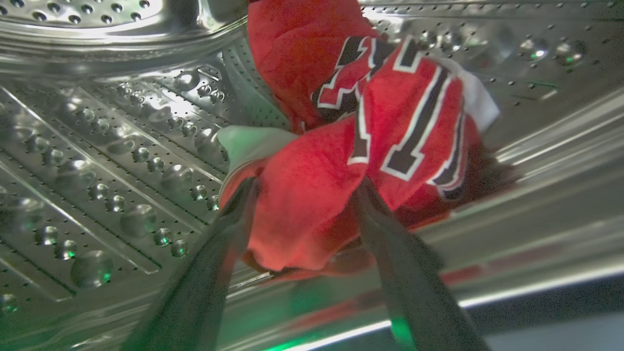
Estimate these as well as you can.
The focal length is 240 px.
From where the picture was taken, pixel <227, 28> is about 28 cm away.
